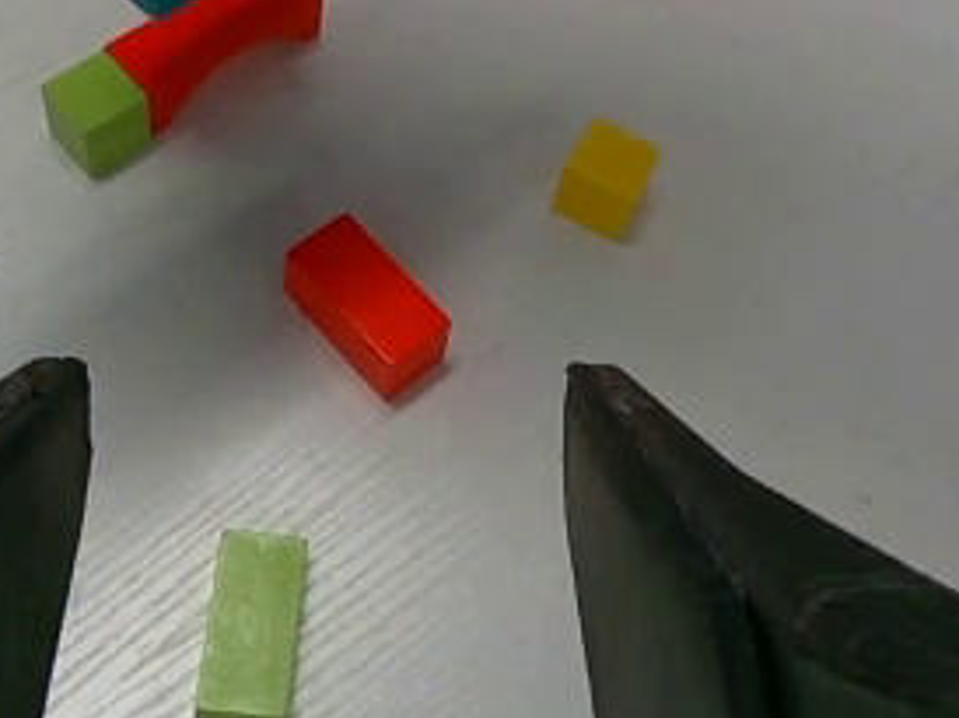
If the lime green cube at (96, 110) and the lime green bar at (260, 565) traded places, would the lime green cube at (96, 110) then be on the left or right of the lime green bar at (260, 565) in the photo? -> right
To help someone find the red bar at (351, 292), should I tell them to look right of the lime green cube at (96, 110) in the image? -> yes
